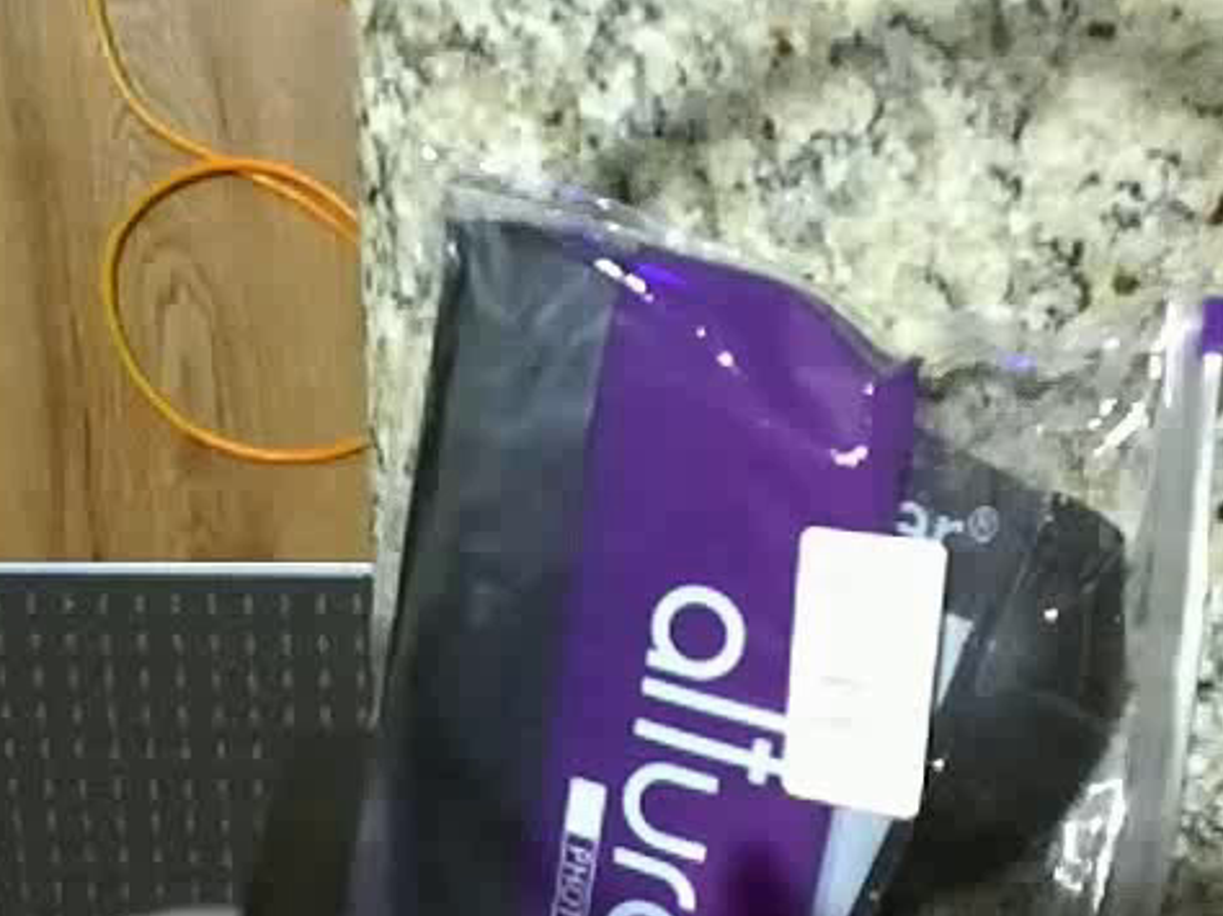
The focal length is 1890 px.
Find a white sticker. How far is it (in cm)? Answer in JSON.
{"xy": [868, 674], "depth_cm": 33.9}
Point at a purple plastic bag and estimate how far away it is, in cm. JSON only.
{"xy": [726, 718], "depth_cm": 35.1}
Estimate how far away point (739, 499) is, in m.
0.340
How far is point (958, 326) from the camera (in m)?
0.383
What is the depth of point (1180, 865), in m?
0.419
